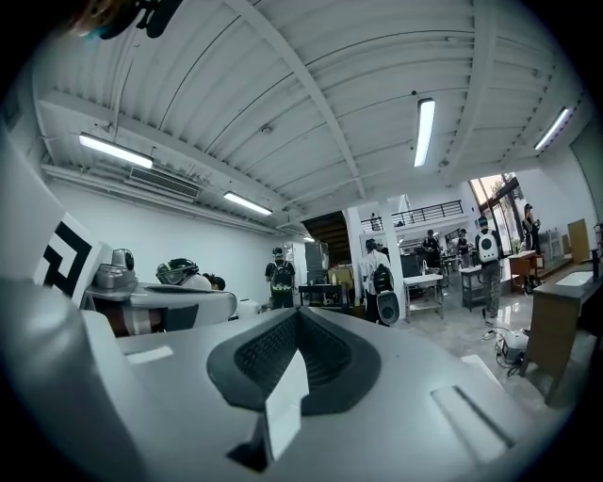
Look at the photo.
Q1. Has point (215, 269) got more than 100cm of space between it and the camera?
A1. yes

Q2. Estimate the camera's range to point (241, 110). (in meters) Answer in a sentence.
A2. The estimated depth of point (241, 110) from the camera is 1.149m.

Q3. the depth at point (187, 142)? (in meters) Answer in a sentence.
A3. The estimated depth of point (187, 142) from the camera is 1.361m.

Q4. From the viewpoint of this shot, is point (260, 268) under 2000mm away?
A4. no

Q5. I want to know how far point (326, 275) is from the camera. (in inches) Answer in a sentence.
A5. The depth of point (326, 275) is 131.8in.

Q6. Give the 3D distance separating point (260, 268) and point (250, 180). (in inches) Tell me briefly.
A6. Straight-line distance, point (260, 268) to point (250, 180): 103.2in.

